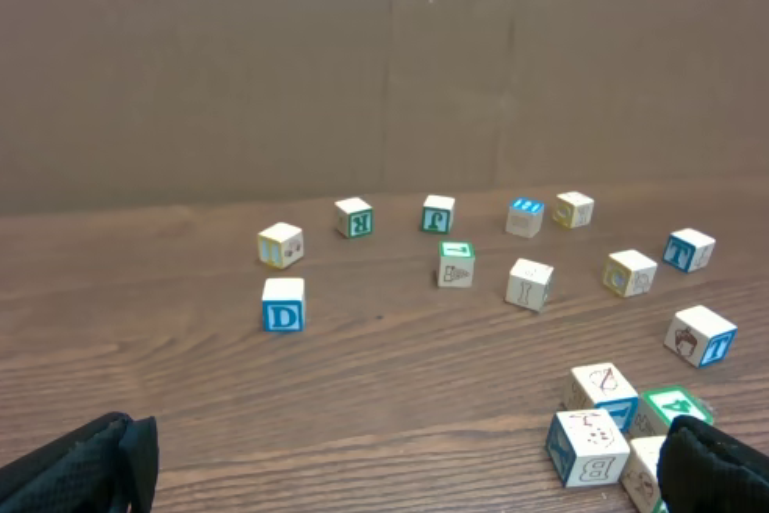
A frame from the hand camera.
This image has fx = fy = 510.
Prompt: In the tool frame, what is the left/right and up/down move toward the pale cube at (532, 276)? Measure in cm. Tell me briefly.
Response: Shift 11.7cm right and 12.0cm down.

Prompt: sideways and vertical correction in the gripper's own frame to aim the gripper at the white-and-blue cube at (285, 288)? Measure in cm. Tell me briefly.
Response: Move the gripper 7.9cm left and 11.4cm down.

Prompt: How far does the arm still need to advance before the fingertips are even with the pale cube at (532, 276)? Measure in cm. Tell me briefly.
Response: The pale cube at (532, 276) is 30.1cm ahead.

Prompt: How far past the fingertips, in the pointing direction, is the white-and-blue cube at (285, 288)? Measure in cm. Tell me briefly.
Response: About 26.9cm, forward only.

